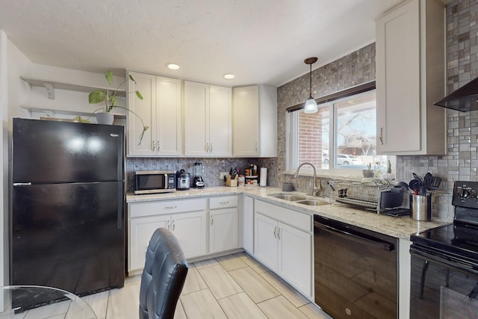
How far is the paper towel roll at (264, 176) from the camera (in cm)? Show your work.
Endpoints: (264, 167), (263, 186)
Actual size ≈ 30.5 cm
Apparent size = √((264 − 263)² + (186 − 167)²) = 19 px
Focal length ≈ 220 px
Depth = focal length × actual size ÷ apparent size = 220 × 30.5 ÷ 19 = 353.2 cm
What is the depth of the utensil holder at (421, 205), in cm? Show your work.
Endpoints: (420, 194), (420, 221)
Actual size ≈ 18.5 cm
Apparent size = 221 − 194 = 27 px
Depth = focal length × actual size ÷ apparent size = 220 × 18.5 ÷ 27 = 150.7 cm
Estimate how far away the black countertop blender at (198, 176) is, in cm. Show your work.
Endpoints: (198, 162), (198, 188)
Actual size ≈ 39.2 cm
Apparent size = 188 − 162 = 26 px
Depth = focal length × actual size ÷ apparent size = 220 × 39.2 ÷ 26 = 331.7 cm
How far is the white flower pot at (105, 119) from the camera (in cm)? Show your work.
Endpoints: (96, 118), (114, 118)
Actual size ≈ 18.8 cm
Apparent size = 114 − 96 = 18 px
Depth = focal length × actual size ÷ apparent size = 220 × 18.8 ÷ 18 = 229.8 cm
